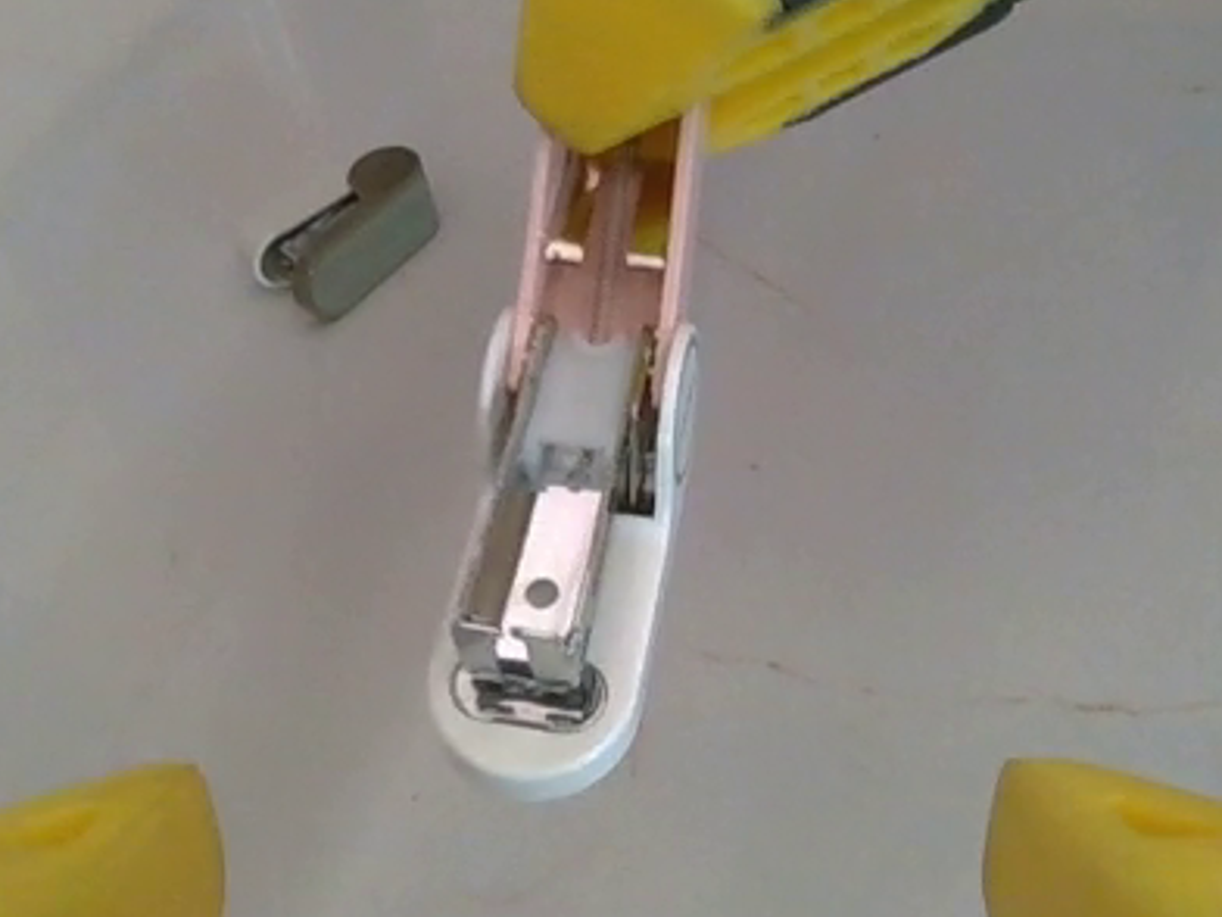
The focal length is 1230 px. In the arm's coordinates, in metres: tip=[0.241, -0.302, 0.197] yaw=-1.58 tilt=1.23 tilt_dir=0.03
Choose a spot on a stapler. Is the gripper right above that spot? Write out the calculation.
Stapler: pixel (575, 534)
Going straight down, the gripper lands: below the picture
Error right in the picture: about -0.006 m
Error up in the picture: about 0.049 m
Picture right, in the arm's axes = (cos(yaw), sin(yaw)) = (cos(-1.58), sin(-1.58)) = (-0.009, -1.000)
Picture up, in the arm's axes = (-sin(yaw), cos(yaw)) = (1.000, -0.009)
Move = error right * picture right + error up * picture up = -0.006 * (-0.009, -1.000) + 0.049 * (1.000, -0.009) = (0.049, 0.006) m
New position = tip + move = (0.241, -0.302) + (0.049, 0.006) = (0.290, -0.296) m
Length of the move = sqrt(0.049^2 + 0.006^2) = 0.049 m
Lined up (within 0.02 m)? 0.049 >= 0.02, so no
